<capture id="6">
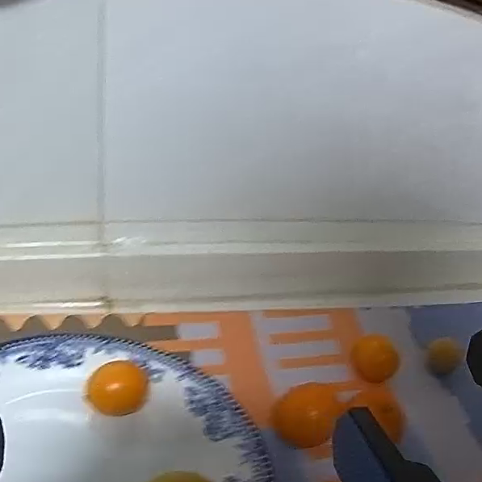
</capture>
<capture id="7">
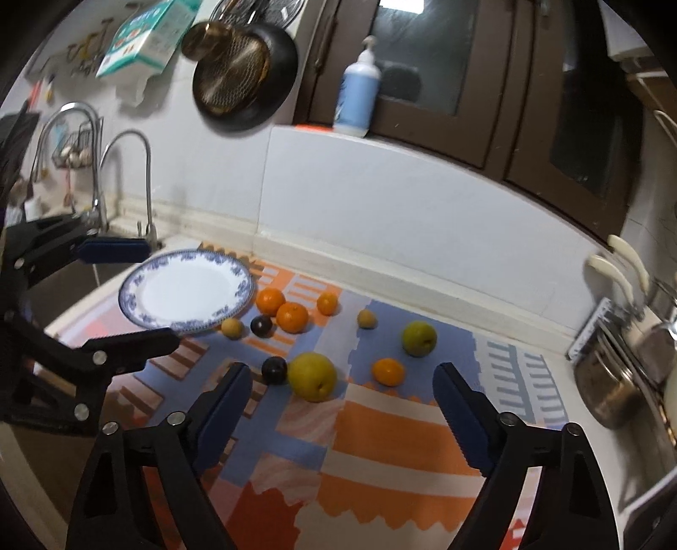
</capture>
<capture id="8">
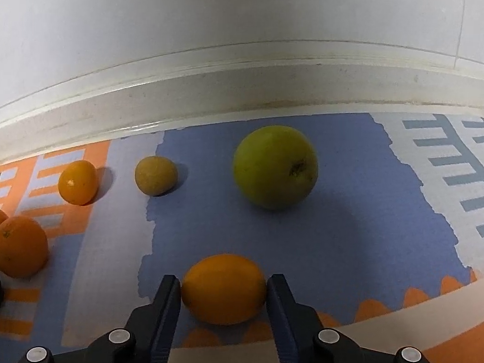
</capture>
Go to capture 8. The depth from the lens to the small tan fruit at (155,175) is 18 centimeters.
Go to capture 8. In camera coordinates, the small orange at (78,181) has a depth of 18 centimeters.
